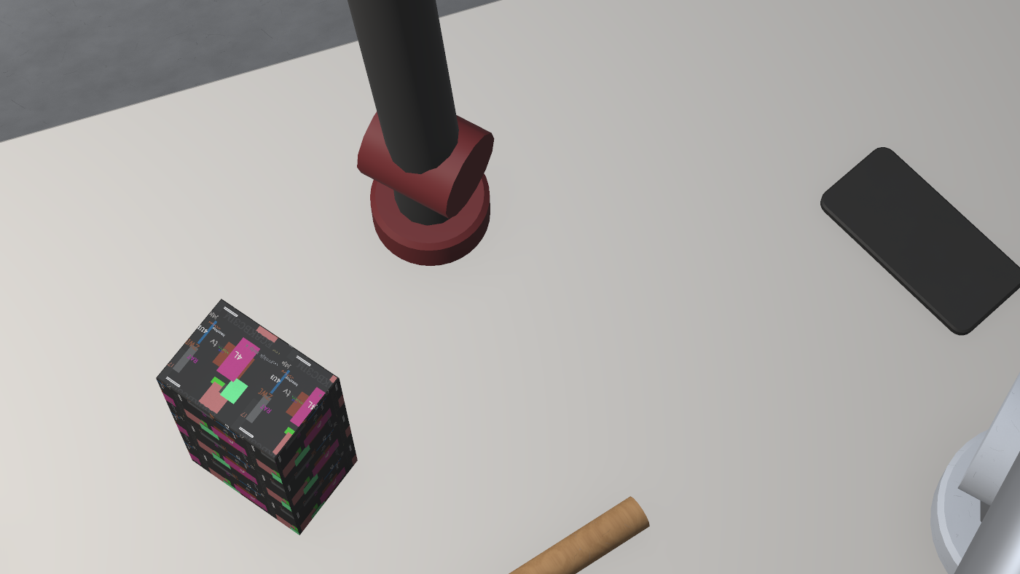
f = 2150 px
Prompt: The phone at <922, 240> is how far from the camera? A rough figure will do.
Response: 5 feet

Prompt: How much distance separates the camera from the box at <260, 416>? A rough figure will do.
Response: 4 feet

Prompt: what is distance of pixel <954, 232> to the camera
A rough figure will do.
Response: 5 feet

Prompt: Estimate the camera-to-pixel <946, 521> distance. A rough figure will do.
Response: 5 feet

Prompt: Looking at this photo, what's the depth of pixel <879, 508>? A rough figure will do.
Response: 5 feet

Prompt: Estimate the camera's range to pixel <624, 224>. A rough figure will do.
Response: 5 feet

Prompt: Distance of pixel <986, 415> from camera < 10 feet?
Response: Yes

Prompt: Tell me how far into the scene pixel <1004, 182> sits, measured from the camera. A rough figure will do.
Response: 5 feet

